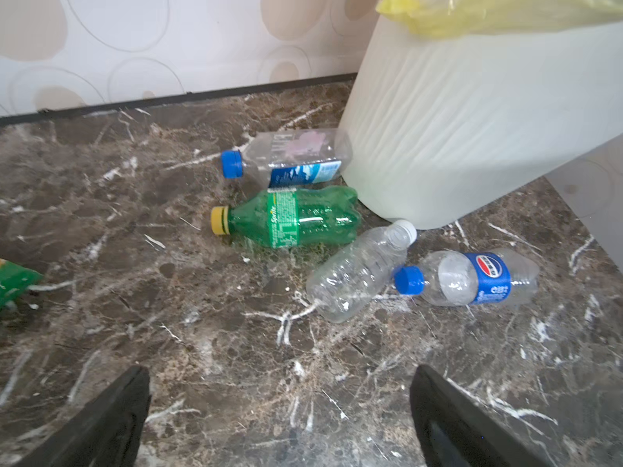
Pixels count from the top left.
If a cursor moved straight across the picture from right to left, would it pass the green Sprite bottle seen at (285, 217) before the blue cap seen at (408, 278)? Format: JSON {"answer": "no"}
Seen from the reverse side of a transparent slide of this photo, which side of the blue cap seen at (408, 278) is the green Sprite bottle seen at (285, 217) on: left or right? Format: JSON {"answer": "right"}
